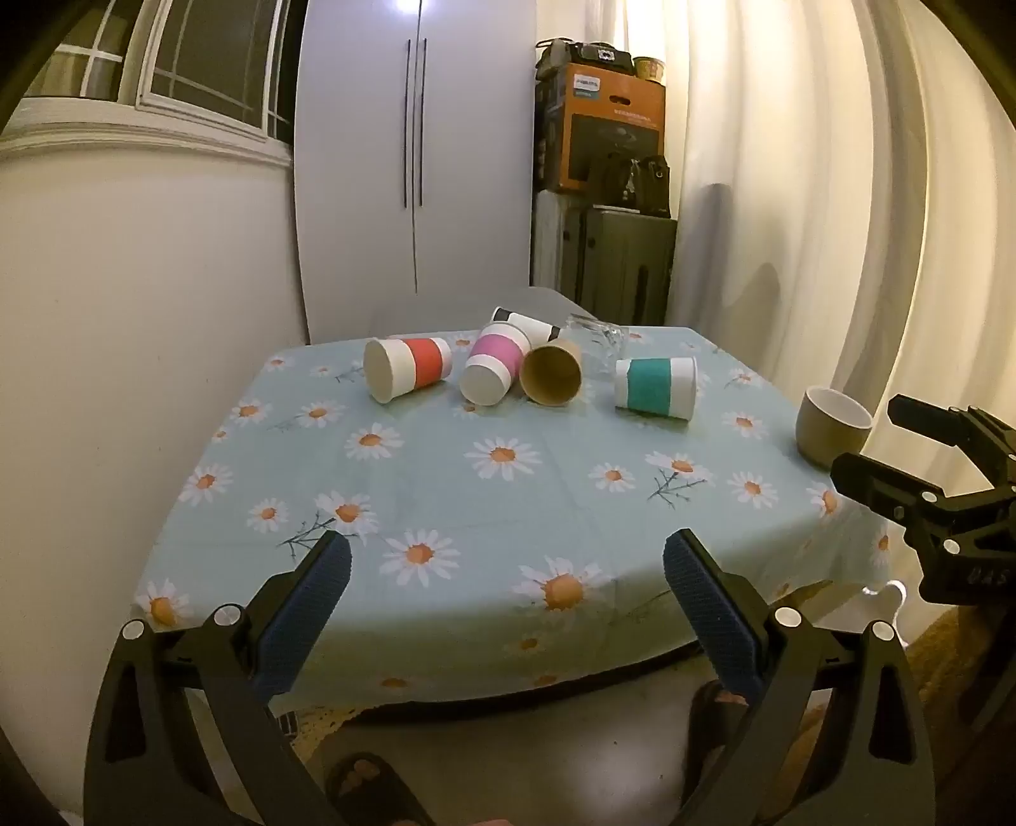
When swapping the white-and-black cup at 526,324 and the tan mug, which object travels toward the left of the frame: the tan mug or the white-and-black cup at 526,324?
The tan mug.
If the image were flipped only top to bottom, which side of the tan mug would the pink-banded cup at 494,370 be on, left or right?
Left.
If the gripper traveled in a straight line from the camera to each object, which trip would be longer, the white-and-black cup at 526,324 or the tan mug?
The white-and-black cup.
